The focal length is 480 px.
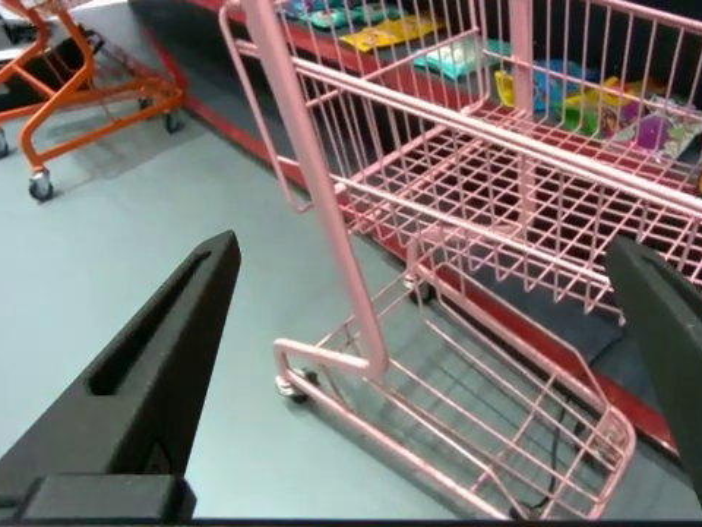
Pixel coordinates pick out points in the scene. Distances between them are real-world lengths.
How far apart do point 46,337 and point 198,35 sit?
158.9 centimetres

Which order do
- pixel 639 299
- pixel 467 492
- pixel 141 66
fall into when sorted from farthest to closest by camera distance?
1. pixel 141 66
2. pixel 467 492
3. pixel 639 299

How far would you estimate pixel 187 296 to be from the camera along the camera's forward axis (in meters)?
0.11

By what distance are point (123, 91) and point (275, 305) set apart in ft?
4.19

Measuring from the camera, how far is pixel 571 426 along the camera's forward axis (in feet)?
2.69

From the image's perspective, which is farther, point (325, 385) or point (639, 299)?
point (325, 385)

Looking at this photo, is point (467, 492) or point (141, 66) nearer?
point (467, 492)

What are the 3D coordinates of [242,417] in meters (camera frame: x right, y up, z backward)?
(-0.216, -0.310, -0.969)

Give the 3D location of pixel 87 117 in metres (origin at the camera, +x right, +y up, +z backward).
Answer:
(-1.047, 0.582, -1.983)

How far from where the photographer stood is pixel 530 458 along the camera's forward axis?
803 mm

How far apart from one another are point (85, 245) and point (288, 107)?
126.8 centimetres

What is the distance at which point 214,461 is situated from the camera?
0.91m

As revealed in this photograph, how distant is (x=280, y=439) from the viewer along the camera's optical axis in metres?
0.92

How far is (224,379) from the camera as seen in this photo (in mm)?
1039

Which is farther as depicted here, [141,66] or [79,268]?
[141,66]

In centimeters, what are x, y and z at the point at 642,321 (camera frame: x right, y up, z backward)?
(6.6, -1.3, -10.1)

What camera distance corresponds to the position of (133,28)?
8.093ft

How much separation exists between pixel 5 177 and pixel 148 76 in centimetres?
66.6

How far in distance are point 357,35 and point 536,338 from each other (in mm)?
755

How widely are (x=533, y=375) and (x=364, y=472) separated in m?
0.37

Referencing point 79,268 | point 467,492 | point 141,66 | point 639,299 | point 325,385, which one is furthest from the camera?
point 141,66

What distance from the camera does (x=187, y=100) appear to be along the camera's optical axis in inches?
73.57

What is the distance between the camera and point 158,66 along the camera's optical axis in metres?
2.10
